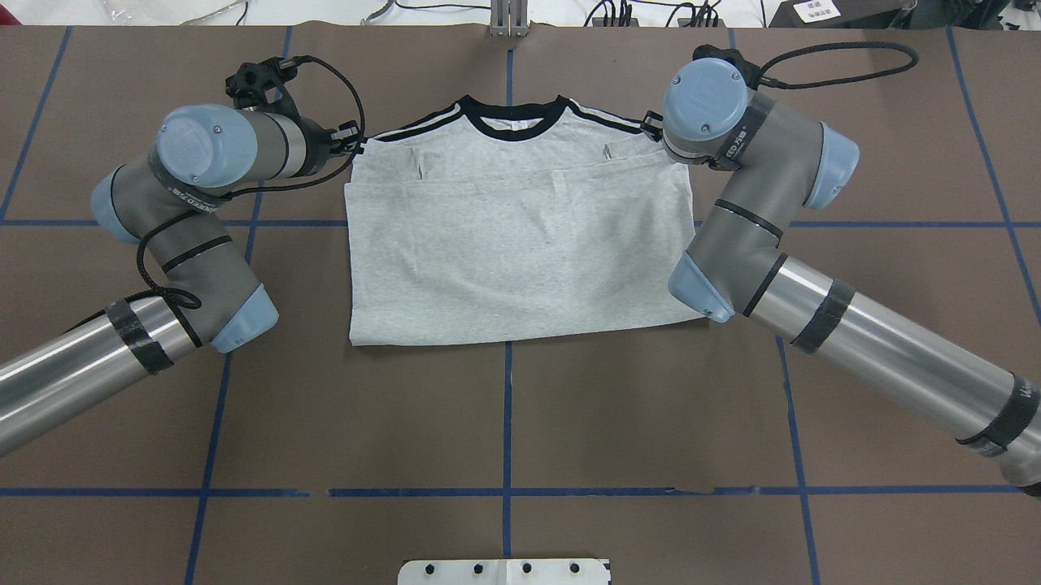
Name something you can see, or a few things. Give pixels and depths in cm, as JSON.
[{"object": "aluminium frame post", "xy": [507, 18], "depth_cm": 99.2}]
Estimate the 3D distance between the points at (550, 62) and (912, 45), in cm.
65.7
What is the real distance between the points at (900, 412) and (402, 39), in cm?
100.1
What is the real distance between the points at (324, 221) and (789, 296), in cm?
67.7
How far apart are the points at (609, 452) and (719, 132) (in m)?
0.45
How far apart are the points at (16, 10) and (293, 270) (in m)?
0.89
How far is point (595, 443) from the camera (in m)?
0.78
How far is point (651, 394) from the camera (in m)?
0.81
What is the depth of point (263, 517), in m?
0.74
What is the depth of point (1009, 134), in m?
0.98
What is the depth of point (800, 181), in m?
0.55
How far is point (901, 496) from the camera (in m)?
0.76
